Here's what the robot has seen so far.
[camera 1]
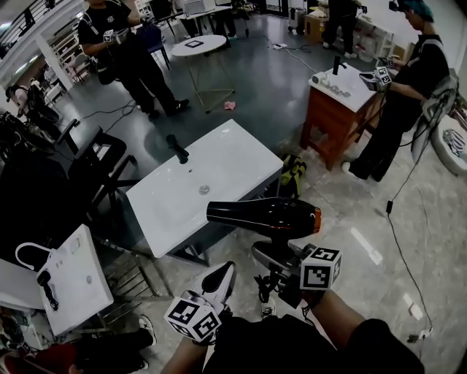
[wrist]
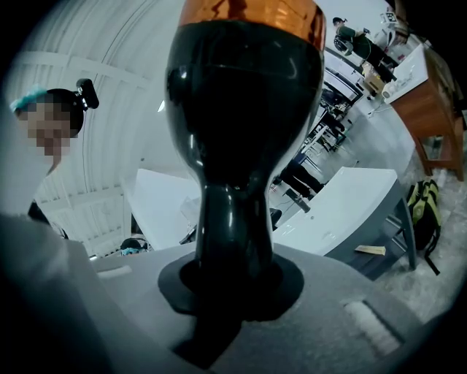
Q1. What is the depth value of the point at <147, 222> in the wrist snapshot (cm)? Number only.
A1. 129.8

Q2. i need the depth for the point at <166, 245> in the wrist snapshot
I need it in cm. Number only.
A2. 124.4

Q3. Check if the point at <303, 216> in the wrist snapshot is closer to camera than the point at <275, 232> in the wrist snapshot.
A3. yes

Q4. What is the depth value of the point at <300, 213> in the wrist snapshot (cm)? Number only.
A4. 60.5

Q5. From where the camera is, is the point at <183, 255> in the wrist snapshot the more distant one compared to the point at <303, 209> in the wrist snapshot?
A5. no

